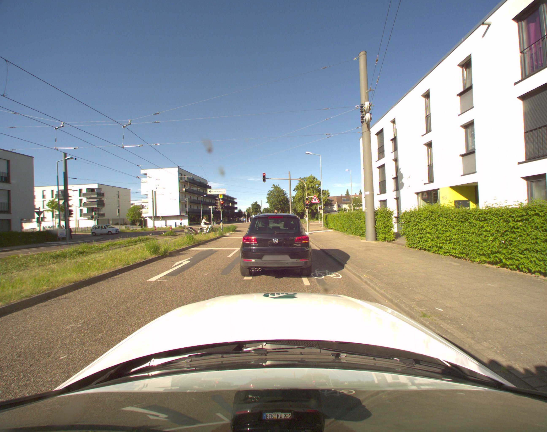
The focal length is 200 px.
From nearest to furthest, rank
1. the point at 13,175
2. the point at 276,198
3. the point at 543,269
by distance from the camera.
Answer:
the point at 543,269
the point at 13,175
the point at 276,198

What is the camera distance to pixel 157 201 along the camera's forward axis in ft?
187

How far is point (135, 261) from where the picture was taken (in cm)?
674

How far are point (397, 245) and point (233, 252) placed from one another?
281 inches

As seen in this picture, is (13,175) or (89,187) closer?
(13,175)

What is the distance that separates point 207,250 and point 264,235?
19.3ft

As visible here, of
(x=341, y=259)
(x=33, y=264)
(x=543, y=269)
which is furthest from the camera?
(x=33, y=264)

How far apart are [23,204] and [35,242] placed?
18.0 ft

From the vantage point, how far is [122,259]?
6.73 meters

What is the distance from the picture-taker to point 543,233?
4.05 m

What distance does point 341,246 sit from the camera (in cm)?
956

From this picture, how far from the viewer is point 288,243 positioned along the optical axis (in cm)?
476

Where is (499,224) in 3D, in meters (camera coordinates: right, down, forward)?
(5.24, 0.22, 4.82)

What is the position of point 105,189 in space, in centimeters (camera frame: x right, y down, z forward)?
(-5188, -750, 6180)

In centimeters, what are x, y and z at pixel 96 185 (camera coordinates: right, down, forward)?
(-5210, -827, 5905)

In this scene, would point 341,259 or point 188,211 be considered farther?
point 188,211

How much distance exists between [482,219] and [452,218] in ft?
2.55

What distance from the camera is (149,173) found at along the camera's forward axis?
2254 inches

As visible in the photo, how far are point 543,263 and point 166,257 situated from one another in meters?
10.6

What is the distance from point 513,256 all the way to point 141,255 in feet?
35.0

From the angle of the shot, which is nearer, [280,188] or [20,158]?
[20,158]

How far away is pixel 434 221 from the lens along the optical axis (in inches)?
267

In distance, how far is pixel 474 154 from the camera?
9029mm
